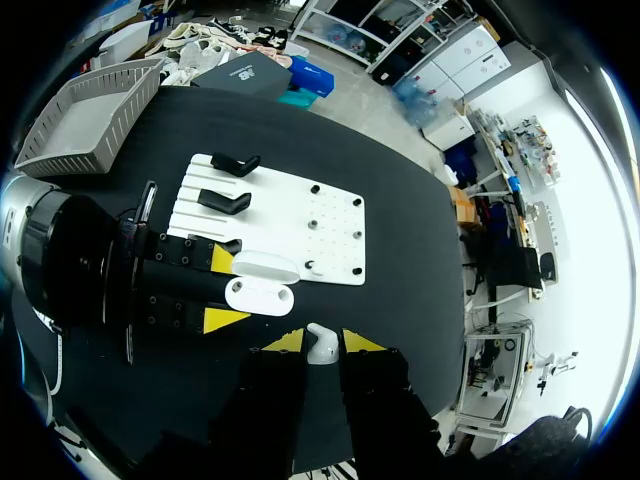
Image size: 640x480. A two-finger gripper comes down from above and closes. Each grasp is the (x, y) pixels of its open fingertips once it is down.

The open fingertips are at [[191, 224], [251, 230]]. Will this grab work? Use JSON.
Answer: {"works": false, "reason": "misses"}

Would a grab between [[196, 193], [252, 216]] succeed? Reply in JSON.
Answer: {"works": true}

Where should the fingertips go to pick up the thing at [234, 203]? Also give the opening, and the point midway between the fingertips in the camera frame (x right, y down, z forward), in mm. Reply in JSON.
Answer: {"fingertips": [[219, 221], [226, 193]], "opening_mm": 41, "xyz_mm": [-132, -58, 249]}

